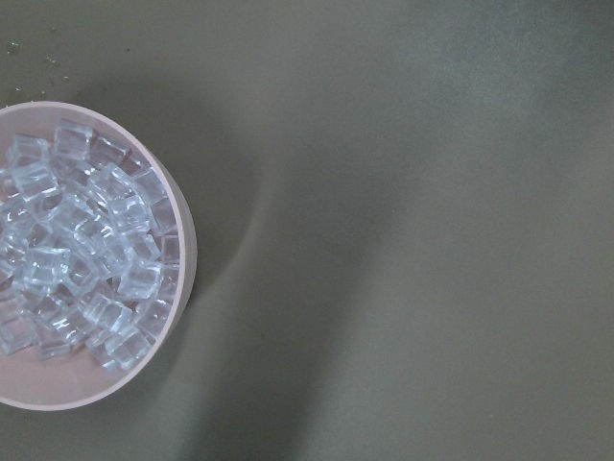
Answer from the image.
(1) I want to know how far pixel (367, 287) is from the camera. Give it in centimeters.
Solution: Its depth is about 35.0 cm.
(2) what's the real distance pixel (2, 288) to pixel (43, 364)
Give it in centimeters.
Solution: Approximately 6.5 cm.
(3) Depth of pixel (2, 288) from the viewer (centimeters)?
Solution: I'd say 33.1 cm.
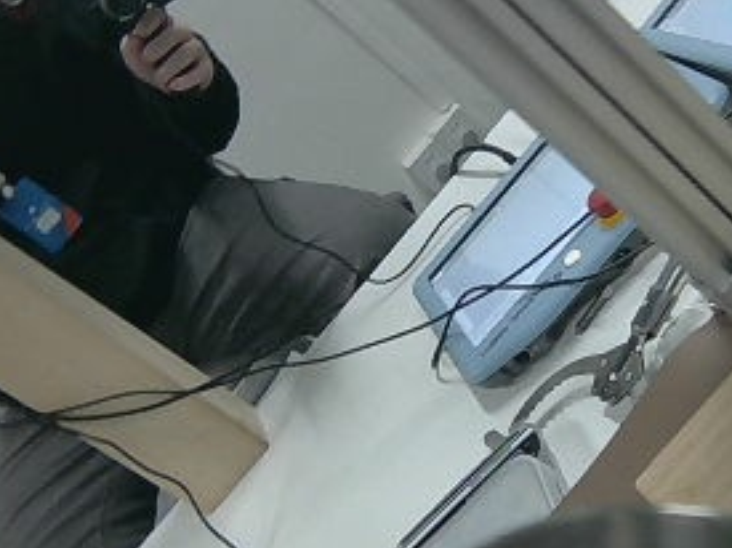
(4) I want to know how far pixel (376, 389) is from the camera. Give it in centimeters.
Solution: Its depth is about 105.5 cm.
(5) what's the real distance pixel (493, 155) to pixel (661, 195)
Give it in centimeters.
Solution: Approximately 68.4 cm.
(6) Depth of pixel (256, 504) from the viewer (centimeters)?
Solution: I'd say 105.6 cm.
